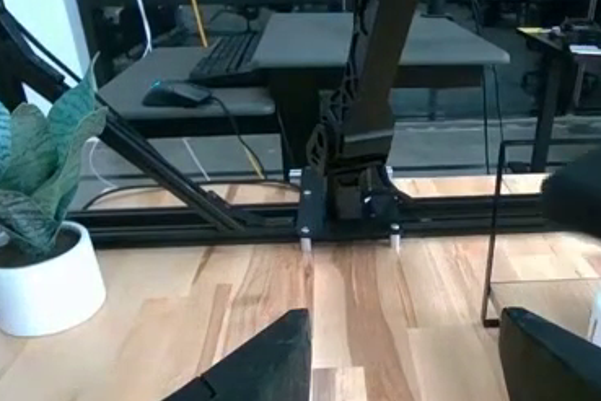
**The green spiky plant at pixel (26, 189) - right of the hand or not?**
no

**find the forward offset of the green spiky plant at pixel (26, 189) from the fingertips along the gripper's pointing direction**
32.8cm

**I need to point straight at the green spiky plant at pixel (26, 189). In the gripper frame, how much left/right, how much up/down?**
29.3cm to the left and 5.9cm down

